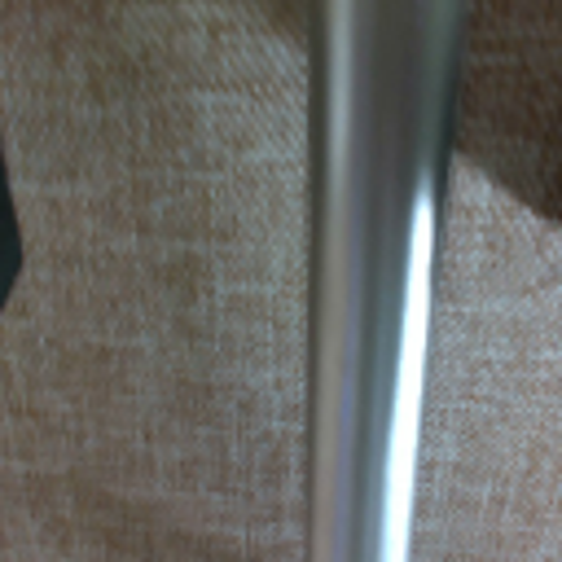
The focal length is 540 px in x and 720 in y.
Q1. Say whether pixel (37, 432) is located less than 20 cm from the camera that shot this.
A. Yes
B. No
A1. A

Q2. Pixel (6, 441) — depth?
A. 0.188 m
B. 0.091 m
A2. B

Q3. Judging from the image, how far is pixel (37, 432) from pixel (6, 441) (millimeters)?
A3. 6 mm.

